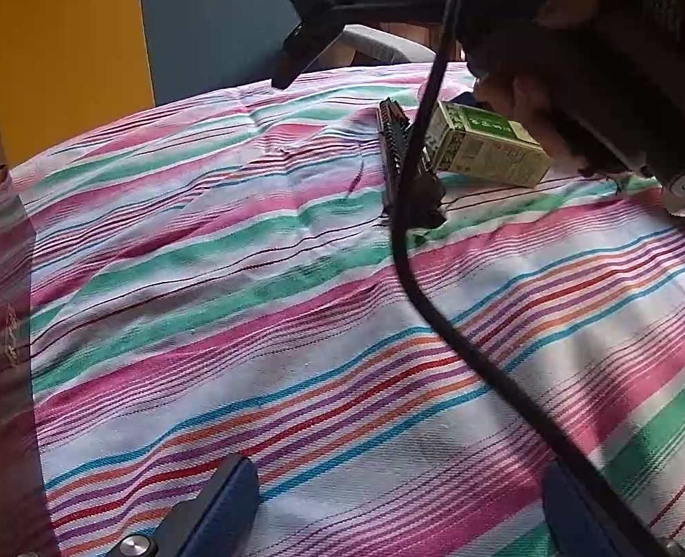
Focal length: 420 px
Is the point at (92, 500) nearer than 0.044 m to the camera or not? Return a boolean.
false
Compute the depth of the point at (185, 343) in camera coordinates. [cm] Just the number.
15.0
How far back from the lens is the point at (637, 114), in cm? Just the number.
9.4
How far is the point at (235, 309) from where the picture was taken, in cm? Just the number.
16.2
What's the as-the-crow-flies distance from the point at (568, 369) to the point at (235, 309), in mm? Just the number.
126
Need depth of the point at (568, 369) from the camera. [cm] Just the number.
12.9
